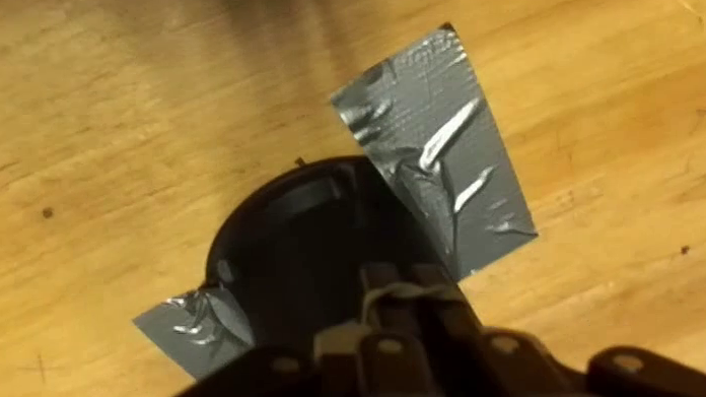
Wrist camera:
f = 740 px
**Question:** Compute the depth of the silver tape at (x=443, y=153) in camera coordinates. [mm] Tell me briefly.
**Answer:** That's 294 mm.

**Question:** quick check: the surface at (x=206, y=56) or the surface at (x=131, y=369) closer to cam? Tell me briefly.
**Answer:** Going with the surface at (x=206, y=56).

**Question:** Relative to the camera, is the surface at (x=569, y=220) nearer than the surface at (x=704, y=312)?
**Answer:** Yes.

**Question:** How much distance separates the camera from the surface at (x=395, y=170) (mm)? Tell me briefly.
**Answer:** Roughly 291 mm from the viewpoint.

